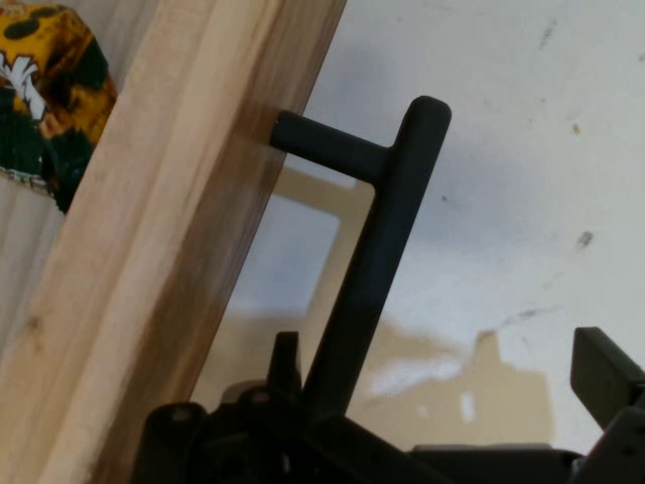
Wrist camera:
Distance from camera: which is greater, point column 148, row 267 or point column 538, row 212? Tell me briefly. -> Probably point column 538, row 212.
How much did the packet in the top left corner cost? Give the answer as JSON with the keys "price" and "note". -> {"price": null, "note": "The photo can't show what the packet cost, so I can't tell."}
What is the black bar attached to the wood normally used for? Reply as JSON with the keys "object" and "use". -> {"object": "black bar handle", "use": "gripping to pull something open or push it closed"}
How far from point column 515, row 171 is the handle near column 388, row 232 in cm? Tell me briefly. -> That's roughly 12.3cm.
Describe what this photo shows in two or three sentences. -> A black bar handle is fixed to the side of a light wooden piece, with black gripper parts along the bottom edge of the view. A shiny yellow and dark green packet lies on a wooden surface at the top left. To the right is a pale, scuffed surface with tan-looking shadows across it.
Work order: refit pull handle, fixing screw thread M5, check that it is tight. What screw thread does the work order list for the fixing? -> The work order lists an M5 thread.
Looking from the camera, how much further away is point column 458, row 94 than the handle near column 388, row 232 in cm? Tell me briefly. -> Around 10.5cm deeper.
